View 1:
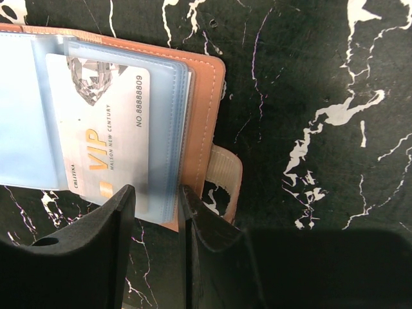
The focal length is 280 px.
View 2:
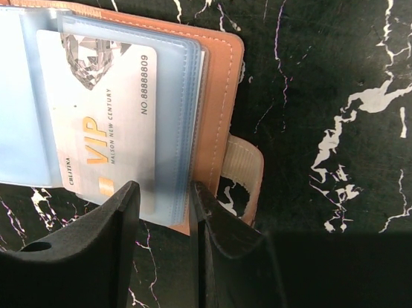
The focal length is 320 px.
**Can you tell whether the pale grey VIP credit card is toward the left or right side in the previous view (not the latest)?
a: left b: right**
a

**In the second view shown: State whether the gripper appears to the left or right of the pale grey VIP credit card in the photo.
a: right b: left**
a

